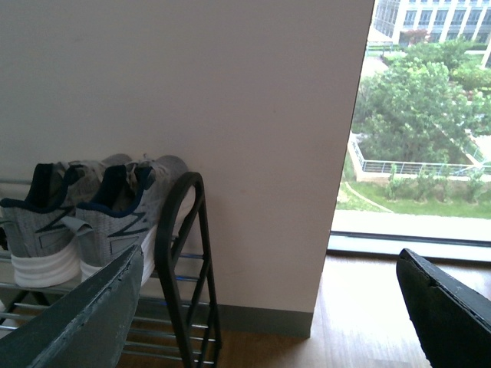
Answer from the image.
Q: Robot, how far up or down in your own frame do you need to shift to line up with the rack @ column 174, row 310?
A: Down 256 mm.
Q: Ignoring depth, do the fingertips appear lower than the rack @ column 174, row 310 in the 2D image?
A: No.
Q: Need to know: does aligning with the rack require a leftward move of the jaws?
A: Yes.
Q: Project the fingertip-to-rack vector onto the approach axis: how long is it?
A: 179 mm.
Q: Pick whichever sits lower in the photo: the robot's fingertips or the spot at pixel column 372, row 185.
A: The robot's fingertips.
